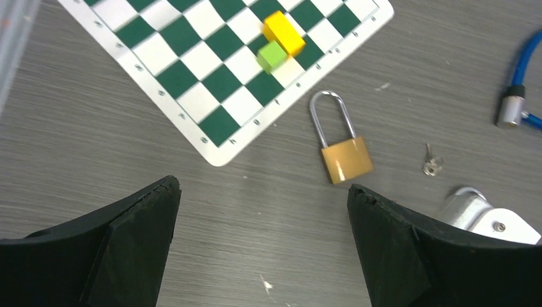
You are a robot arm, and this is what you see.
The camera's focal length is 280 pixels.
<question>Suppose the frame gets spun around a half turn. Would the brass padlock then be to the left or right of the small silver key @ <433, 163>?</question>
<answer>right</answer>
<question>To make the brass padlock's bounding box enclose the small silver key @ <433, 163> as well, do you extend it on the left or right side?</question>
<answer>right</answer>
